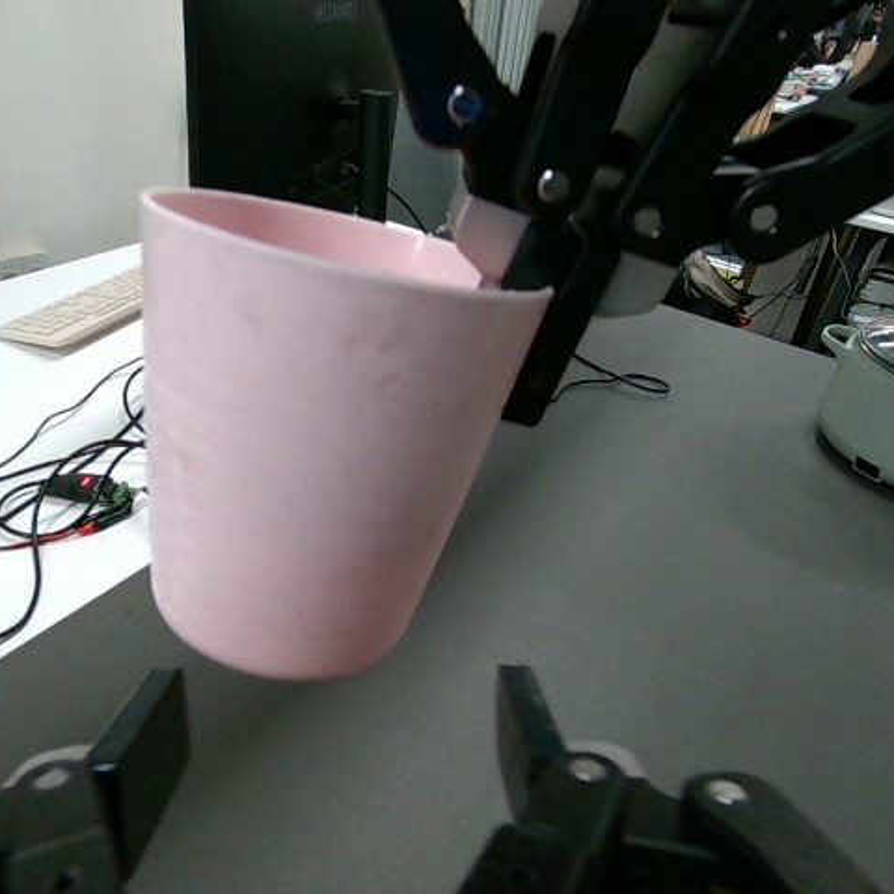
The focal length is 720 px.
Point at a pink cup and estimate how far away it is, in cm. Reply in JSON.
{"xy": [334, 362], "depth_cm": 11.6}
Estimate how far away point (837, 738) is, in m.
0.553
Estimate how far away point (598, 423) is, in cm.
90.6
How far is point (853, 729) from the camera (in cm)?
56.2
